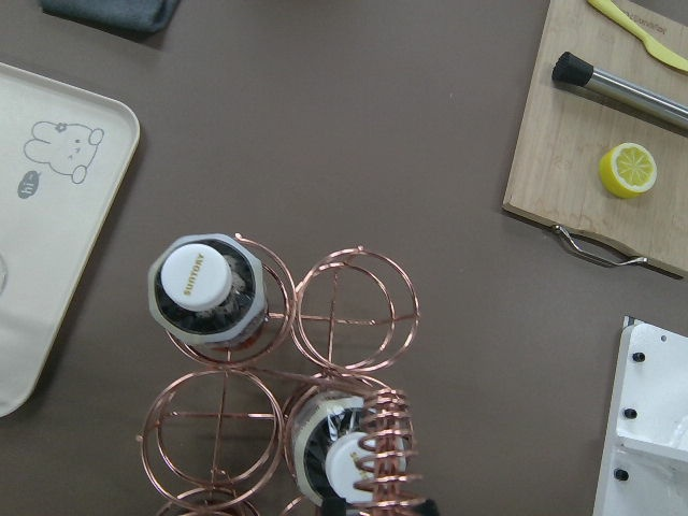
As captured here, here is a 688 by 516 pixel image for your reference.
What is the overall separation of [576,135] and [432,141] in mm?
173

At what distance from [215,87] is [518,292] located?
1.270ft

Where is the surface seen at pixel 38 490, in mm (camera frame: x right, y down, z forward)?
(-256, 192, 415)

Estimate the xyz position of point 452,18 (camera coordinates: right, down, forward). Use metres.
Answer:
(0.129, -0.290, 0.599)

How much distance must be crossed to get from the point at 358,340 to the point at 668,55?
544mm

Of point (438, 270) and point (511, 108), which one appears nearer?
point (438, 270)

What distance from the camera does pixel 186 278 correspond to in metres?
0.286

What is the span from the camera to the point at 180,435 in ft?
1.458

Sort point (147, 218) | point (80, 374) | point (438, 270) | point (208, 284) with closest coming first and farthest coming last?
point (208, 284), point (80, 374), point (147, 218), point (438, 270)

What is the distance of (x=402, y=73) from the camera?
1.867ft

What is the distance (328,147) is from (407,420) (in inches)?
12.46

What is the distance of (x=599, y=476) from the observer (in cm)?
50.5

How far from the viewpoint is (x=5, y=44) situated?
0.494 meters

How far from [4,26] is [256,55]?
0.820ft

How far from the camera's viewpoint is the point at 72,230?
0.465 m

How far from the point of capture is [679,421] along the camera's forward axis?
515 mm

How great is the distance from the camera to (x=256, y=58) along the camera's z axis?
0.540m

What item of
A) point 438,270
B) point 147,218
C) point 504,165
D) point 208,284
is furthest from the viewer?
point 504,165

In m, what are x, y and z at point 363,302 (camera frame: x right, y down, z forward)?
(0.019, 0.042, 0.501)

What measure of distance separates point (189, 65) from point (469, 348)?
41.4 cm

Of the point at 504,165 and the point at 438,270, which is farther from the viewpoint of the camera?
the point at 504,165

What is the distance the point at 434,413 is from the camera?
0.489 m
